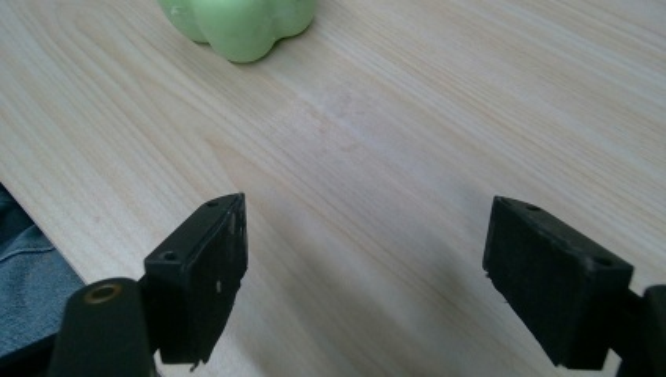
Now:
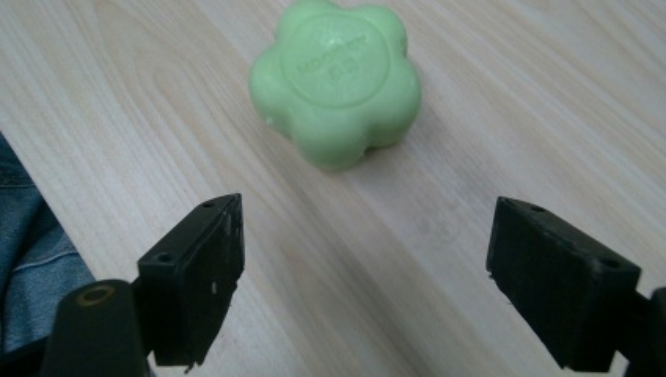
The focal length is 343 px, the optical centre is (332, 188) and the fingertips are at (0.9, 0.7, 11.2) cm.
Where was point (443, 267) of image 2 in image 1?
[372, 129]
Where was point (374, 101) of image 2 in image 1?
out of view
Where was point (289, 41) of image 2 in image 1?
out of view
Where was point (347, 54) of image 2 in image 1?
out of view
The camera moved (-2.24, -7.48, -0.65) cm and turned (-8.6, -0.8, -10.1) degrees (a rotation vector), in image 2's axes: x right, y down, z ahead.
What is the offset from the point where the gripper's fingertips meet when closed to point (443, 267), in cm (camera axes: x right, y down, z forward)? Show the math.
Match in image 1: (372, 129)
Lens distortion: small
Without the rotation = (372, 129) rotated by (8.6, 0.8, 10.1) degrees = (393, 83)
Shift in y = 83 - 267 = -184 px
Pixels from centre = 83 - 188 = -105 px
Depth = (focal length · move down - pixels from centre · move ahead) / shift = (343 · (-7.48) - (-105) · (-0.65)) / (-184) = (-2565.64 - 68.25) / (-184) = -2633.89 / (-184) = 14.3 cm
Right of the camera = (x - centre x) · depth / focal length = (443 - 332) · 14.3 / 343 = 4.6 cm
Down from the camera = (y - centre y) · depth / focal length = (267 - 188) · 14.3 / 343 = 3.3 cm
Offset = (right, down, depth) - fingertips = (4.6, 3.3, 14.3) - (0.9, 0.7, 11.2) = (3.7, 2.6, 3.1) cm
Is that point where the fingertips would close? no
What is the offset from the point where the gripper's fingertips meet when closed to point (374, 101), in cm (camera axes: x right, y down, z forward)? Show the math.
Match in image 1: out of view, so can't triangulate
Depth by eye ≈ 11.8 cm
Right of the camera = (x - centre x) · depth / focal length = (374 - 332) · 11.8 / 343 = 1.4 cm
Down from the camera = (y - centre y) · depth / focal length = (101 - 188) · 11.8 / 343 = -3.0 cm
Offset = (right, down, depth) - fingertips = (1.4, -3.0, 11.8) - (0.9, 0.7, 11.2) = (0.5, -3.7, 0.6) cm
Is that point where the fingertips would close? no
